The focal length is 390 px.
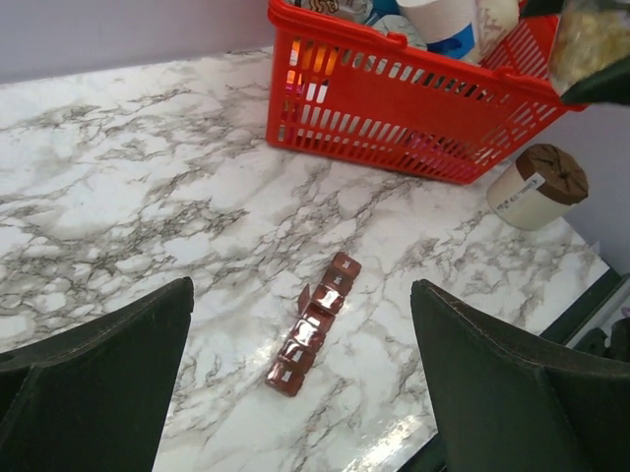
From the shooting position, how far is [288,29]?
0.424 m

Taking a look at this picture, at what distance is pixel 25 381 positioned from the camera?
0.212 feet

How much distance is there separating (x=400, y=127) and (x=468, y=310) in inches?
19.84

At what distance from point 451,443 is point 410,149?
560 mm

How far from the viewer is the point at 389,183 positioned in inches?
26.00

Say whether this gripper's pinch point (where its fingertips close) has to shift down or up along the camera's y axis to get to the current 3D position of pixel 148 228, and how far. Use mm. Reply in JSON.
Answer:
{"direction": "up", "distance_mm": 34}

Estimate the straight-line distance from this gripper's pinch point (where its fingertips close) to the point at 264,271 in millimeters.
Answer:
371

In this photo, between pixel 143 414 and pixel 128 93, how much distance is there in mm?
618

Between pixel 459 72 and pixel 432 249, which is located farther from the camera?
pixel 432 249

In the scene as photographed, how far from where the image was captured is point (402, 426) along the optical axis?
0.463m

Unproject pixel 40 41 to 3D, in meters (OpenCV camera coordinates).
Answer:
(-0.391, -0.281, 0.539)

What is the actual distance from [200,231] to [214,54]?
379mm

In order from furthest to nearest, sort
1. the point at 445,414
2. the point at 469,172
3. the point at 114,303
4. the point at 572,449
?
the point at 469,172 > the point at 114,303 > the point at 445,414 > the point at 572,449

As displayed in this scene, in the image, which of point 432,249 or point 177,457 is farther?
point 432,249

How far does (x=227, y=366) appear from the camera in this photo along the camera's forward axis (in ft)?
1.448

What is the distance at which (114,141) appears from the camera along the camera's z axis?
1.801ft

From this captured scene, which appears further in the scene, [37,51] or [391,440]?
[37,51]

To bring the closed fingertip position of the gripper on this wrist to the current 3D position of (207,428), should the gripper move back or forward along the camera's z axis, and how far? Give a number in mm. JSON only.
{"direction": "forward", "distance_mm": 255}

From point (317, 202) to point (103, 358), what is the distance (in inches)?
20.42

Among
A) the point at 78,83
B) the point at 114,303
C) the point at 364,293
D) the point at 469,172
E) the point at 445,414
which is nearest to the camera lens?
the point at 445,414

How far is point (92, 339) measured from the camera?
0.088 meters

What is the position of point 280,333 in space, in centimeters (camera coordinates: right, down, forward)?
(-4.7, 11.6, 47.8)

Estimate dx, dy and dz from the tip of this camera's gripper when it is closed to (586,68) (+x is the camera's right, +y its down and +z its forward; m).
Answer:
(0.145, -0.108, 0.047)

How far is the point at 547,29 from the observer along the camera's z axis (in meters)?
0.605

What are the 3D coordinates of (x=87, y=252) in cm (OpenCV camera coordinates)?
(-27.8, 1.4, 46.0)

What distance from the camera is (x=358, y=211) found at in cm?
61.1

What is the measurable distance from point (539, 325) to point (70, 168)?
721mm
